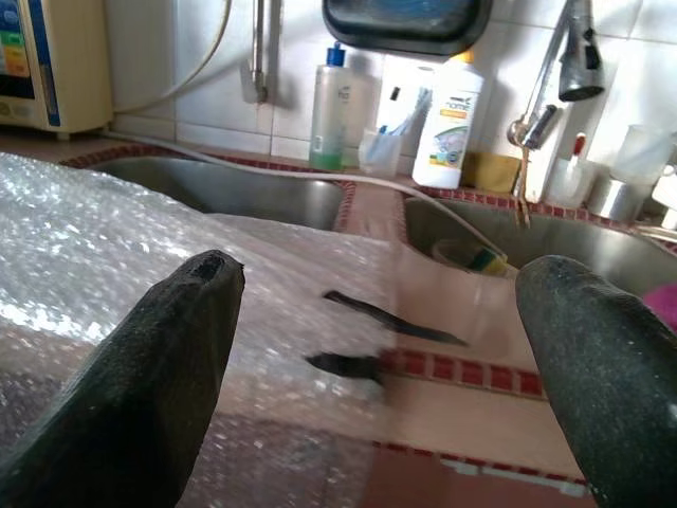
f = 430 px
I need to know: is the point at (215, 49) nearer the camera than the point at (170, 246) is? No.
I need to know: is the point at (151, 341) nearer the camera than the point at (106, 28) is? Yes.
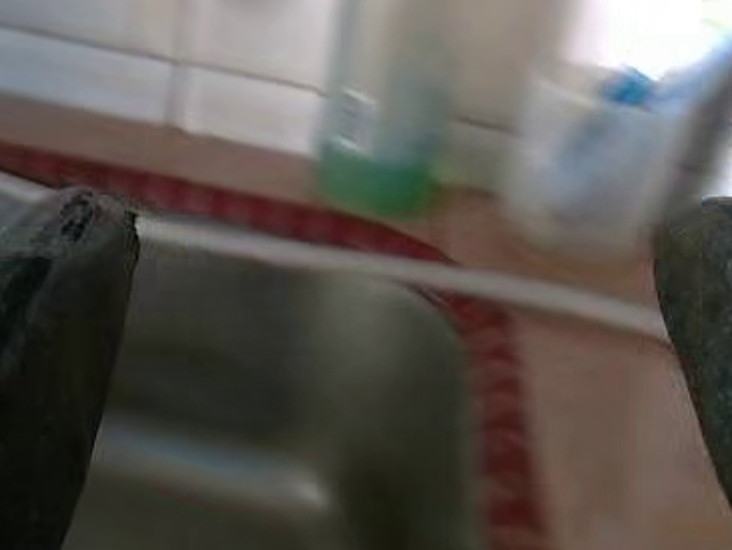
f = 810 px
I need to know: is the point at (353, 201) nearer the camera than the point at (444, 378) is? No.
I need to know: is the point at (434, 288) nearer the camera than the point at (283, 404) is? Yes.
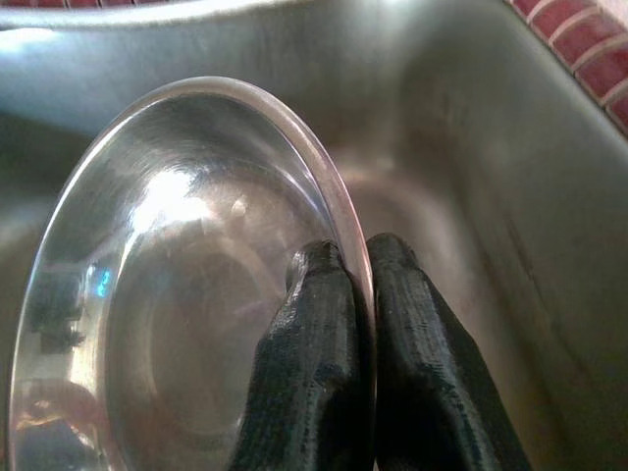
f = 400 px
I need to know: is the point at (454, 59) nearer the camera than the point at (396, 324) is? No.
I need to know: is the point at (562, 69) nearer the camera than the point at (366, 24) is? Yes.
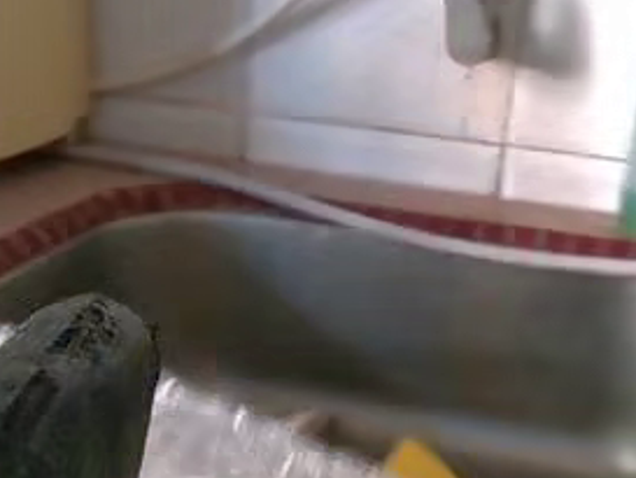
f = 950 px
I need to know: is the point at (553, 206) nearer the camera than the point at (136, 462) is? No.
I need to know: is the point at (355, 259) nearer the camera than the point at (210, 159) is? Yes.
